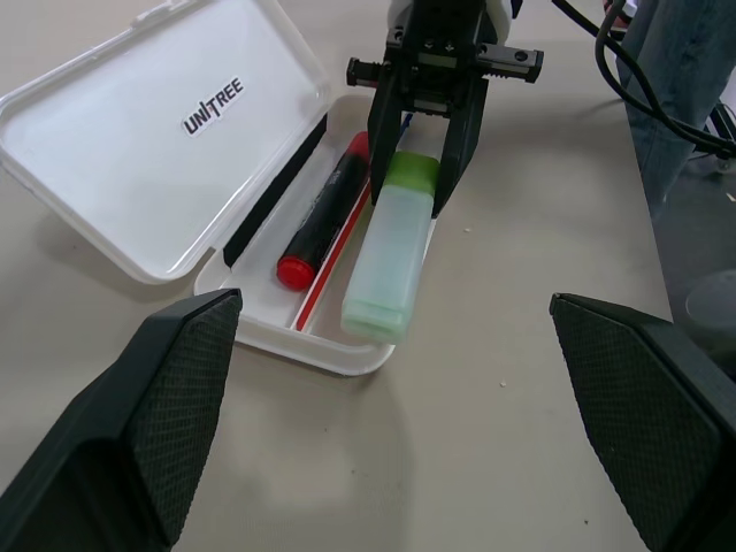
distance from camera to the point at [148, 215]:
177 millimetres
lens-to-point at [414, 485] distance:
149 millimetres
larger camera distance the point at [476, 374] or the point at [167, 406]:
The point at [476, 374]
which farther the point at [183, 506] or the point at [278, 485]:
The point at [278, 485]
camera range to the point at [167, 411]:
66 millimetres
the point at [476, 374] / the point at [167, 411] distance:
129 millimetres
